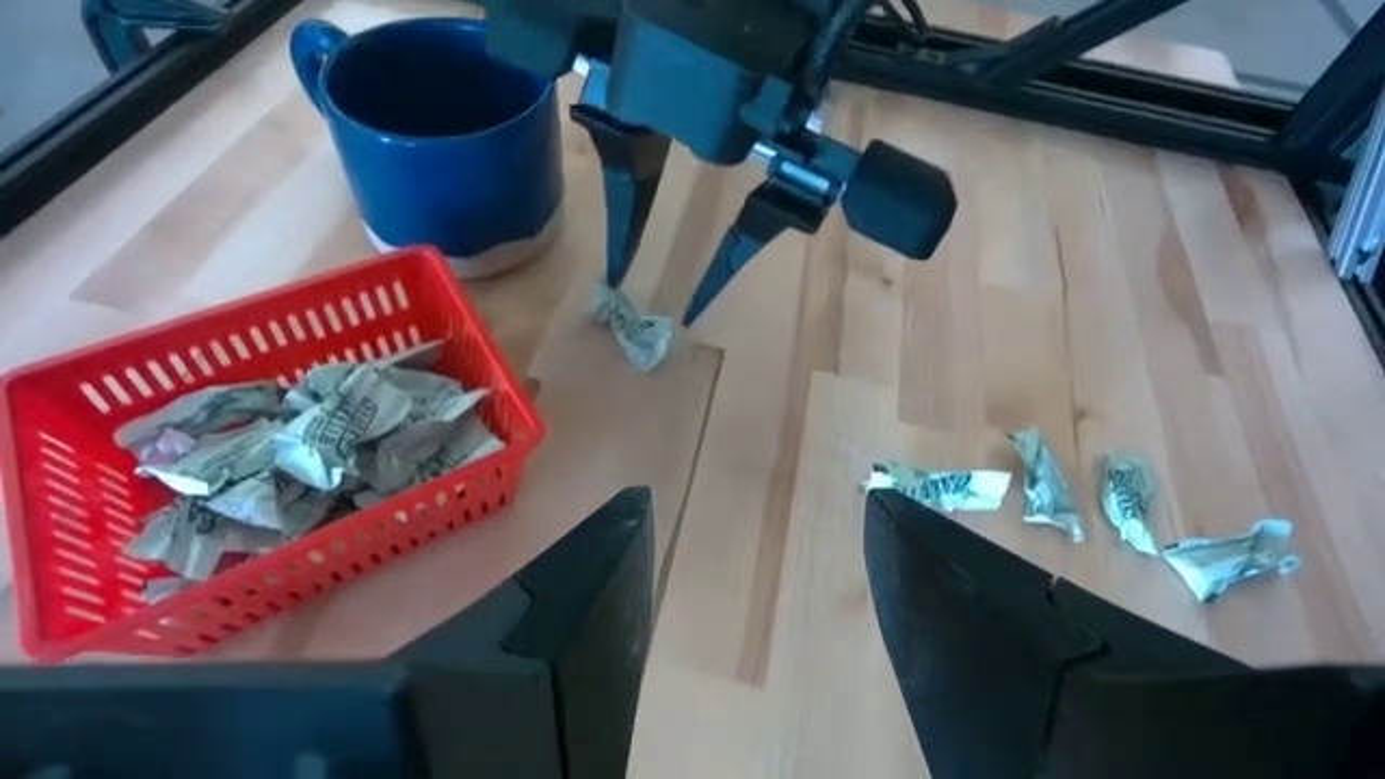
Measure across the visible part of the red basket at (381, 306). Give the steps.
Physical span ≈ 11.4 cm
Opposite edges: (213, 311), (302, 600)
Span in the image = sqrt((302 - 213)^2 + (600 - 311)^2) = 302 px
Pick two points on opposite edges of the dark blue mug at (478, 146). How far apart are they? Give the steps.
Physical span ≈ 9.6 cm
Opposite edges: (338, 149), (558, 145)
Span in the image = sqrt((558 - 338)^2 + (149 - 145)^2) = 220 px
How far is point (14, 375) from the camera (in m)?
0.234
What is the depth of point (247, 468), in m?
0.229
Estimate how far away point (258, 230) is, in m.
0.364
